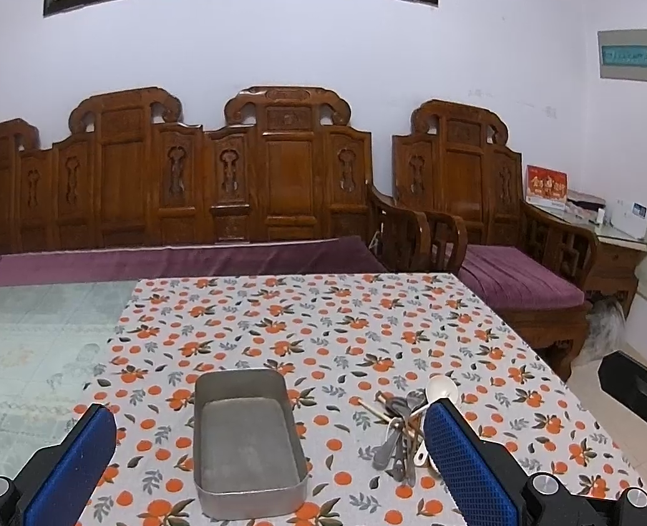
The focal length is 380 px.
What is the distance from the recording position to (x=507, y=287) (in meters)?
1.193

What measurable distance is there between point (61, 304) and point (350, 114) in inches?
51.57

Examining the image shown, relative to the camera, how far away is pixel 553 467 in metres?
0.415

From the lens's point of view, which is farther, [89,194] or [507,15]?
[507,15]

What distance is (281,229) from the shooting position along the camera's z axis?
1565 mm

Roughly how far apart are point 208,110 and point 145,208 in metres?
0.490

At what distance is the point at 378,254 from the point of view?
145.9cm

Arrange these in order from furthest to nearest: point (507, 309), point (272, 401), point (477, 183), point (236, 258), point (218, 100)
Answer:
point (477, 183), point (218, 100), point (236, 258), point (507, 309), point (272, 401)

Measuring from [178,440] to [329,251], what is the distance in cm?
108.9

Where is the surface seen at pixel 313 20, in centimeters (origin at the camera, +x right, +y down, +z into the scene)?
(-0.7, -105.3, 142.5)

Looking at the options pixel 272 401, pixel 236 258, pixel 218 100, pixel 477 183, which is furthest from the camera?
pixel 477 183

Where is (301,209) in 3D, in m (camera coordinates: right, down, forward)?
(-0.090, -0.221, 1.574)

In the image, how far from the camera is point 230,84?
4.797 feet

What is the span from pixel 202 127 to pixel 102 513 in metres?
1.470

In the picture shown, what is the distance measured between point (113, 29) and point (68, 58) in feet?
0.808

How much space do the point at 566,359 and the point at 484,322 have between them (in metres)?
0.886

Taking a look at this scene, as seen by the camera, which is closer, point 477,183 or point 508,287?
point 508,287

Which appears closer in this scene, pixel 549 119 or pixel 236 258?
pixel 236 258

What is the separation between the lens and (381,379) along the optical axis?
0.599 meters

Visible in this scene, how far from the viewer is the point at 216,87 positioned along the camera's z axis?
4.774 feet

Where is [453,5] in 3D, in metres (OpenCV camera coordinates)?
(0.669, -1.244, 1.474)

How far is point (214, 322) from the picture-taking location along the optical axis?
72.8 cm

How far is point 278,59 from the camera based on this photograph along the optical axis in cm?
146.2
